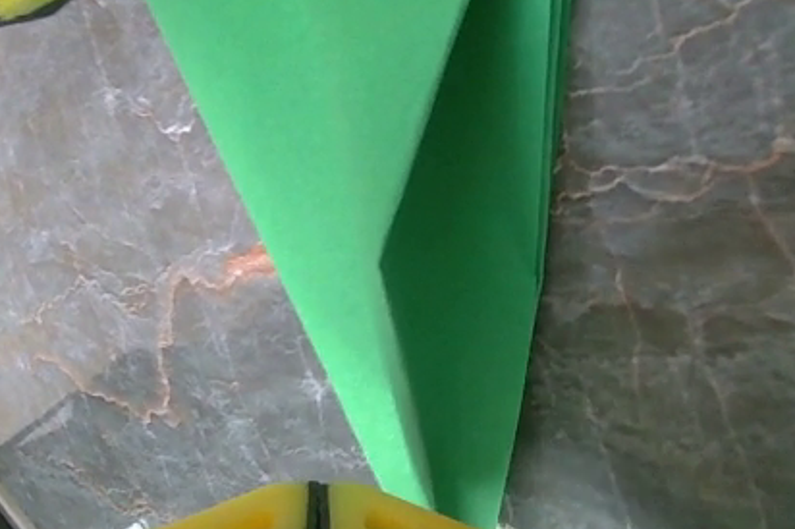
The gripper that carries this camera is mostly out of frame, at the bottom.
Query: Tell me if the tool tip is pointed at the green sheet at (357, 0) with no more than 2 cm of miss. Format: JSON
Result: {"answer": false}
